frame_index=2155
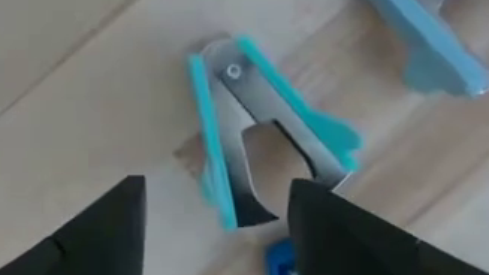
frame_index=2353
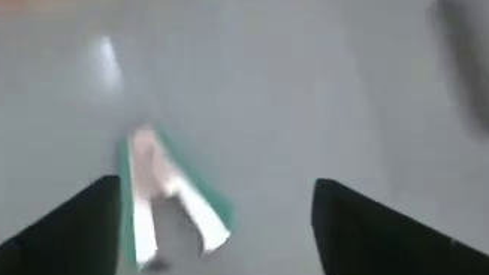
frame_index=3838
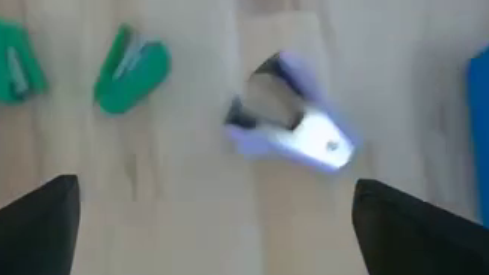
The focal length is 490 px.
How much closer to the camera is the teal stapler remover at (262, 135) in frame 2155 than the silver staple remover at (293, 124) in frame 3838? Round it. 5 centimeters
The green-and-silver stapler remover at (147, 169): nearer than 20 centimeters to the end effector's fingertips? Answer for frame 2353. yes
